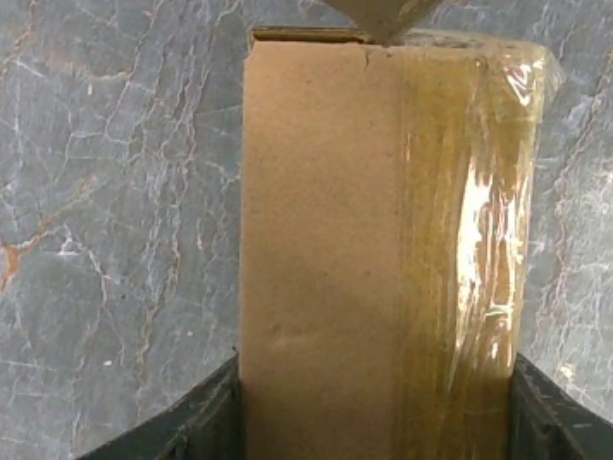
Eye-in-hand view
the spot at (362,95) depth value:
0.120 m
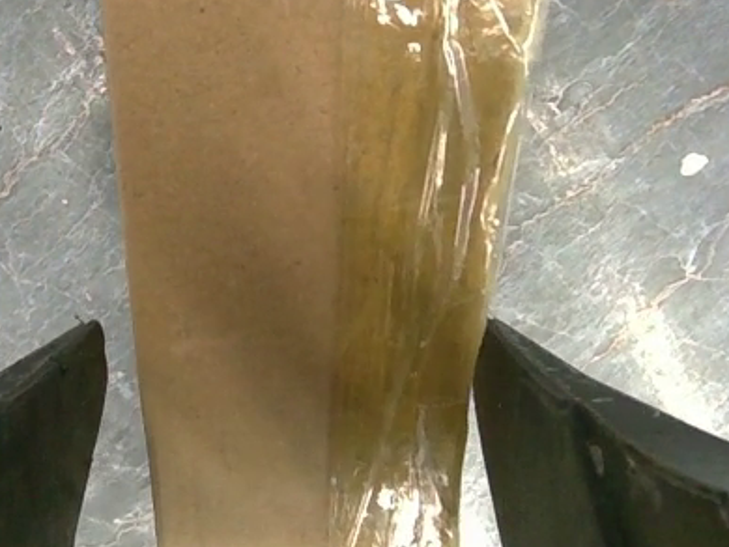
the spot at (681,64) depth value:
0.193 m
